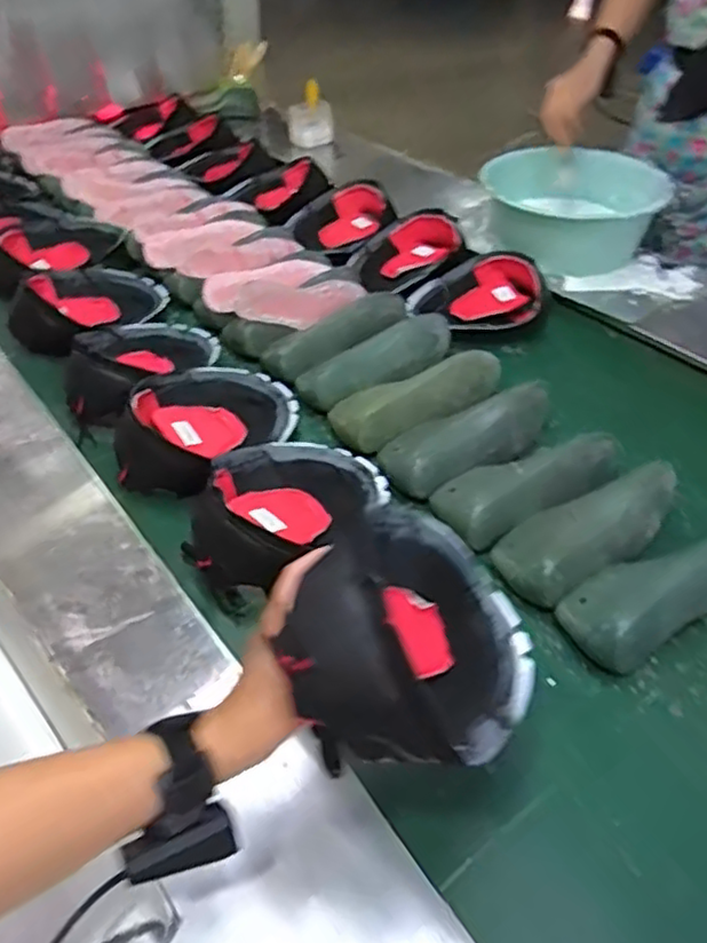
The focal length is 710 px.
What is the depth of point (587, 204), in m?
1.236
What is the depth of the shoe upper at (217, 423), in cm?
88.5
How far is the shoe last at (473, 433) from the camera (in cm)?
86.4
